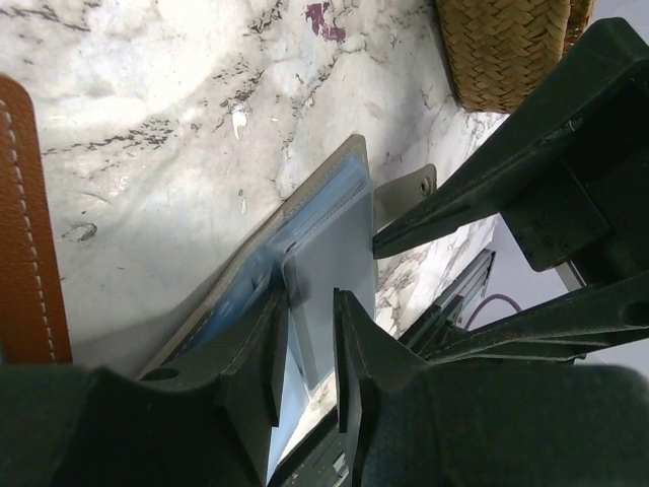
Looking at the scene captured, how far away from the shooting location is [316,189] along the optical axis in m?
0.156

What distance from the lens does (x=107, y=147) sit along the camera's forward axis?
3.34 inches

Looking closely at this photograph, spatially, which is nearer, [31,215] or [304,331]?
[31,215]

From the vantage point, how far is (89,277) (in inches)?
3.55

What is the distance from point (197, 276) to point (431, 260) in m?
0.278

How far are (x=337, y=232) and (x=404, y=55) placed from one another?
0.321ft

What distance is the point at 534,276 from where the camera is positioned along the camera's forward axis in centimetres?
68.8

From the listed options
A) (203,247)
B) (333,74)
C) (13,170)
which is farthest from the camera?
(333,74)

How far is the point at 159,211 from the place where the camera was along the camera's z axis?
0.101 metres

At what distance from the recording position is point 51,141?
0.075 m

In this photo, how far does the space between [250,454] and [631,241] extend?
0.157 metres

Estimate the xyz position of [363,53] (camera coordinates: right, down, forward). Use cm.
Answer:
(1.4, -7.9, 16.0)

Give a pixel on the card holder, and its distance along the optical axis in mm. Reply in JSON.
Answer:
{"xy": [22, 223], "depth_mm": 71}

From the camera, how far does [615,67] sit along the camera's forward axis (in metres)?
0.130

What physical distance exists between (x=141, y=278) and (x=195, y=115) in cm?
4.4

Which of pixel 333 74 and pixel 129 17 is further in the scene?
pixel 333 74

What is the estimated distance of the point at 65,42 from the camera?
0.072m

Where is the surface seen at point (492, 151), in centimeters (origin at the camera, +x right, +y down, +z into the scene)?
(6.7, -3.9, 16.1)
